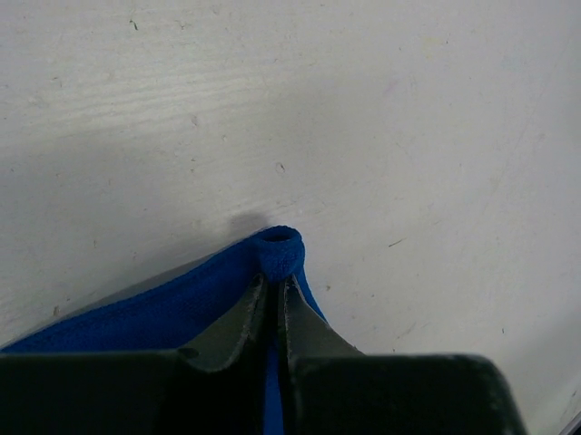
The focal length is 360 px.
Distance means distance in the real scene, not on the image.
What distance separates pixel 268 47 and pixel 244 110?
2.8 cm

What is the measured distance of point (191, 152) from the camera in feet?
0.452

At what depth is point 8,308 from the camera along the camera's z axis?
0.117 meters

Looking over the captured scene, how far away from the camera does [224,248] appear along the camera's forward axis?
0.150m

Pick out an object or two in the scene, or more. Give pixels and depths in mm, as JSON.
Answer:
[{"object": "blue towel", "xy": [172, 313], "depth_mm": 140}]

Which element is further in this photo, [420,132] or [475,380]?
[420,132]

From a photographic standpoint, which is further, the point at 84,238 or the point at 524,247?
the point at 524,247

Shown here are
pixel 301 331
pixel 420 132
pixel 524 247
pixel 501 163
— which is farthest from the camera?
pixel 524 247

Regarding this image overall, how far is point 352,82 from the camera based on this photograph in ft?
0.551

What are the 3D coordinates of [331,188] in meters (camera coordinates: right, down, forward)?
(0.017, -0.015, 0.171)

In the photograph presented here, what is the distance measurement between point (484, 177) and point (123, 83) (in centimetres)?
21.0

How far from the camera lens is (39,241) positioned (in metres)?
0.118

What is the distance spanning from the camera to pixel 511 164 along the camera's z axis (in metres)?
0.238

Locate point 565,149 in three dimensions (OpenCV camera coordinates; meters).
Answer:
(0.206, -0.055, 0.268)

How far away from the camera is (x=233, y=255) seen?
0.147m

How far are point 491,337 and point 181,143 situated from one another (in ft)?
0.836

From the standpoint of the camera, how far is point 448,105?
0.201 metres
